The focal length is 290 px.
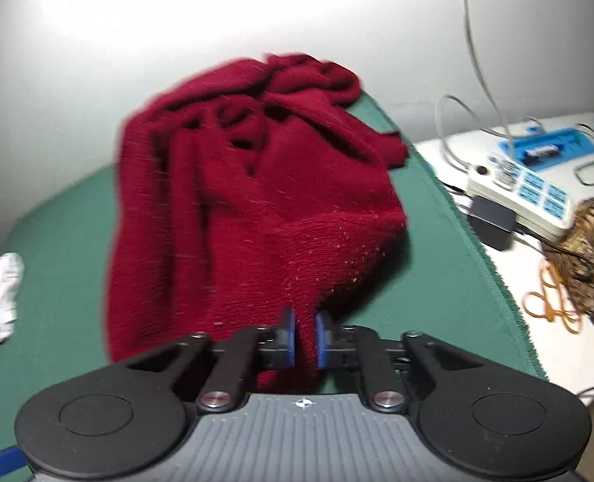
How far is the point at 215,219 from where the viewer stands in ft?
0.642

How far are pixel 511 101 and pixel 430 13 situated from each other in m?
0.267

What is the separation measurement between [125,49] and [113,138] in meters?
0.160

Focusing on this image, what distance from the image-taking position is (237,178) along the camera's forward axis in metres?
0.201

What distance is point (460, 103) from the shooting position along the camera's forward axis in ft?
1.429

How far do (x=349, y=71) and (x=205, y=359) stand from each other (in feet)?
1.160

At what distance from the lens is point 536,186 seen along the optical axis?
295 millimetres

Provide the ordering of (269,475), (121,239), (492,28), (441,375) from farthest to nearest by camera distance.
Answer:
(492,28) → (121,239) → (441,375) → (269,475)

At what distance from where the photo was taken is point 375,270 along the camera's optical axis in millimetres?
189

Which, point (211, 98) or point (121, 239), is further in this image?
point (211, 98)

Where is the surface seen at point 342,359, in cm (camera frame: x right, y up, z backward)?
(1.5, -4.0, -9.3)

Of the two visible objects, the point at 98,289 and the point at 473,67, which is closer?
the point at 98,289

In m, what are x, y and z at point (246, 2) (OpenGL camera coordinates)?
(-0.068, 0.322, -0.296)

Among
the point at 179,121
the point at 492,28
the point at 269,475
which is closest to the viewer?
the point at 269,475

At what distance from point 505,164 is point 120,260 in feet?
1.499

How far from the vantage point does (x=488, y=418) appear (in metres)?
0.044

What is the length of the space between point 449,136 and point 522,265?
10.62 inches

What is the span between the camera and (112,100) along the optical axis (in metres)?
0.363

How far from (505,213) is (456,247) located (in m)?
0.181

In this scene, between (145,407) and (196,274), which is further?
(196,274)

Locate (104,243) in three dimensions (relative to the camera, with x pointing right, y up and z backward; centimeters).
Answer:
(-22.6, -0.3, -29.2)

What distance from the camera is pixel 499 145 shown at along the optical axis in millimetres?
399

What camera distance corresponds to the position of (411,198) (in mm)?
217
